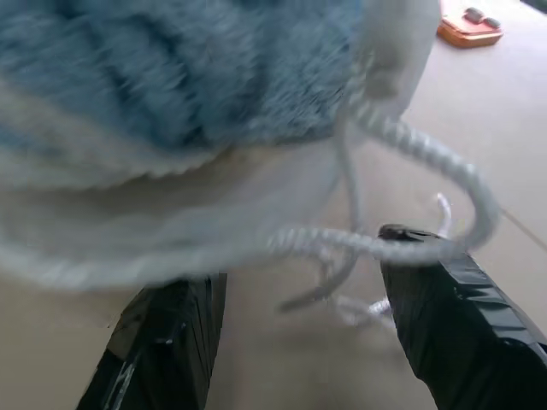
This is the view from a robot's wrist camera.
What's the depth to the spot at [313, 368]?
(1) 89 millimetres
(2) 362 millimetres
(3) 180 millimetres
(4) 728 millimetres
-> 1
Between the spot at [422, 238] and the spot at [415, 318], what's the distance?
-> 17 millimetres.
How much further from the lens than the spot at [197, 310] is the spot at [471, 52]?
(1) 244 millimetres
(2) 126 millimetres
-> 1
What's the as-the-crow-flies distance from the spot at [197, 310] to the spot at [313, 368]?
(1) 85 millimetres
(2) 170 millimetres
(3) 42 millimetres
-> 3
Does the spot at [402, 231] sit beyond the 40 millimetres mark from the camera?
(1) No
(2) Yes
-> 2
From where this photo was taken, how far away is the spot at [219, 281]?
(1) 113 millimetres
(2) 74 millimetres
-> 2
